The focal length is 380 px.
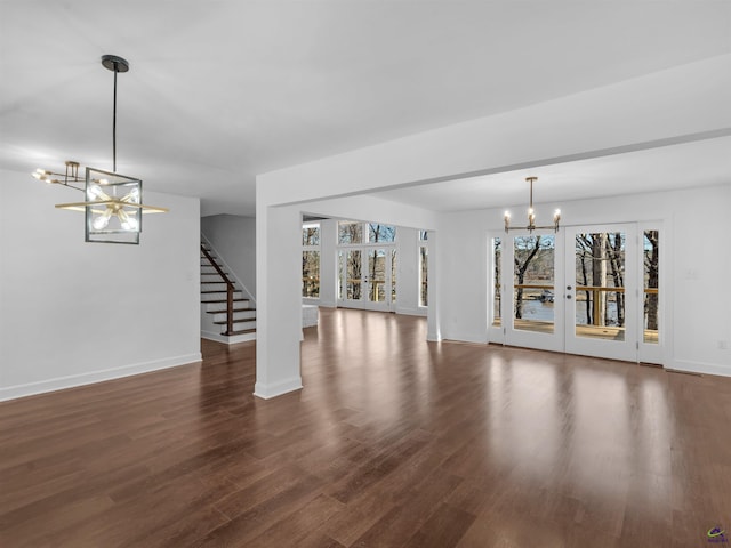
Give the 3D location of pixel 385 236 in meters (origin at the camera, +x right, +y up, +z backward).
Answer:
(0.65, 1.20, -12.39)

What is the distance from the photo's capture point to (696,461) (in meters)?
2.87

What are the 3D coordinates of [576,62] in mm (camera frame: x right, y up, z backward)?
(1046, 1052, -1900)

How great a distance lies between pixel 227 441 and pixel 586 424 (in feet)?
10.6

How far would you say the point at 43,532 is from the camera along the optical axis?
6.96 ft

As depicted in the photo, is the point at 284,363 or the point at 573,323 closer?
the point at 284,363

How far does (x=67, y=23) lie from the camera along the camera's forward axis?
5.40 feet

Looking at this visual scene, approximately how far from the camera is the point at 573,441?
10.6 feet

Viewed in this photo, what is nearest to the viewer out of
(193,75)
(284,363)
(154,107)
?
(193,75)

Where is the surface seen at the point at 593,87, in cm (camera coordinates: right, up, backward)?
(128, 105, -215)

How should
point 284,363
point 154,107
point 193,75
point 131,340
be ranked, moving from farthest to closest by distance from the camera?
point 131,340 > point 284,363 > point 154,107 > point 193,75

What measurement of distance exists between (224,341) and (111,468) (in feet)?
15.3

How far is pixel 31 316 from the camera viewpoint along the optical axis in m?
4.35

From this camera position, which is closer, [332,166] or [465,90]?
[465,90]

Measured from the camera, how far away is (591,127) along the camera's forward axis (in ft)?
7.16

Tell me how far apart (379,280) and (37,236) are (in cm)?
900

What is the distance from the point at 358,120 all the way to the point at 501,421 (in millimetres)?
2969

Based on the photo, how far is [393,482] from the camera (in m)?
2.62

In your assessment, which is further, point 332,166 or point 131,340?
point 131,340

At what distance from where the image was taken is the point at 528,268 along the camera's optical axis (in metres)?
6.70

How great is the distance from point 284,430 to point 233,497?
3.21 ft

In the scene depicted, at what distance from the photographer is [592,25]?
5.34 feet

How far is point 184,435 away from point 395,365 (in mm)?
3081
